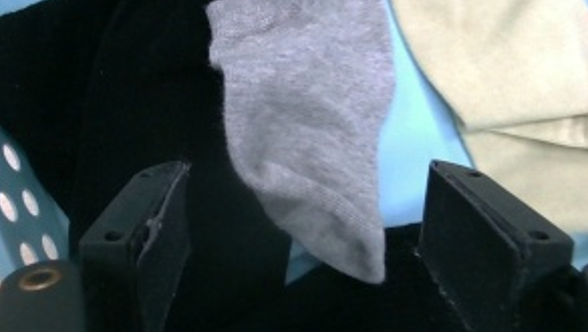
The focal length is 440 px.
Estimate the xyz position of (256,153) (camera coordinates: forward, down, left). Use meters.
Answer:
(0.125, -0.003, 0.011)

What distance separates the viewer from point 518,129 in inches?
7.42

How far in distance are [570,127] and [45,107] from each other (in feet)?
0.655

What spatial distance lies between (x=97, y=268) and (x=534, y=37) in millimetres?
192

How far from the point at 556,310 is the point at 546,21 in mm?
159

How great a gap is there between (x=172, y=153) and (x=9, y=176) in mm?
49

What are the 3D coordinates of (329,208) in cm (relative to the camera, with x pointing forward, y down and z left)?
(12.7, 1.2, -1.0)

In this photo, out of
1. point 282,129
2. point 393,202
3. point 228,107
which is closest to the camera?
point 228,107

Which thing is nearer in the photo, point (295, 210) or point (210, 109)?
point (295, 210)

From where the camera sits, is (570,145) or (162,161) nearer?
(162,161)

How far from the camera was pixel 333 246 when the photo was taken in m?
0.142

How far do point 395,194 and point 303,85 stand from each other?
7.0 centimetres

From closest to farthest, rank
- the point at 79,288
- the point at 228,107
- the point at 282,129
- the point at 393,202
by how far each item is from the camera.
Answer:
the point at 79,288 → the point at 228,107 → the point at 282,129 → the point at 393,202

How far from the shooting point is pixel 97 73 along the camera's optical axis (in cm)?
13.6

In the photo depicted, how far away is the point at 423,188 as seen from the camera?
0.605 ft

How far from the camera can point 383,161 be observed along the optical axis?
0.590 ft

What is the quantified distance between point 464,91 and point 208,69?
0.104 metres

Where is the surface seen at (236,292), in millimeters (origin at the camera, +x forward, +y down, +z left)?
(157, 46, 21)

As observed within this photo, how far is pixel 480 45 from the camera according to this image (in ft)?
0.613

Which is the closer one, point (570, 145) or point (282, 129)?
point (282, 129)

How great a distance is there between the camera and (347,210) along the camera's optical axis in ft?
0.422

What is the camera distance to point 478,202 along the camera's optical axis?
86 mm

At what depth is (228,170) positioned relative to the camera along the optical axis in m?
0.154
